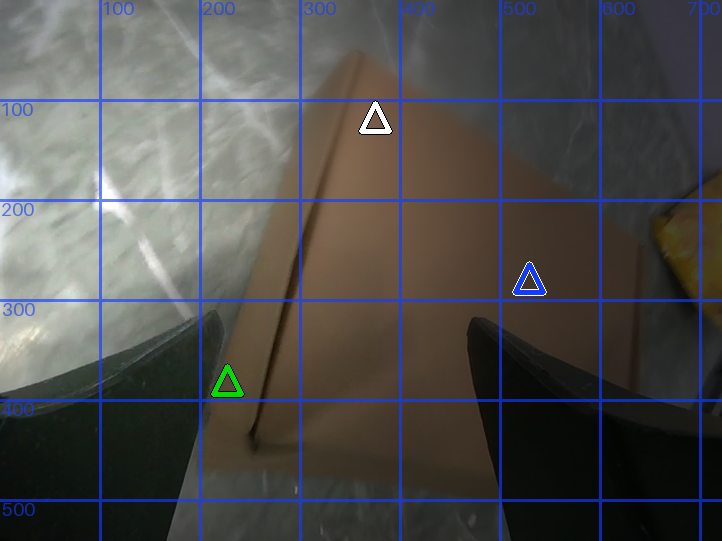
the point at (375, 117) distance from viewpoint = 21.2 cm
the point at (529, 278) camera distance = 25.8 cm
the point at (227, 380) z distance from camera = 21.0 cm
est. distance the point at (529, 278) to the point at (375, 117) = 12.9 cm
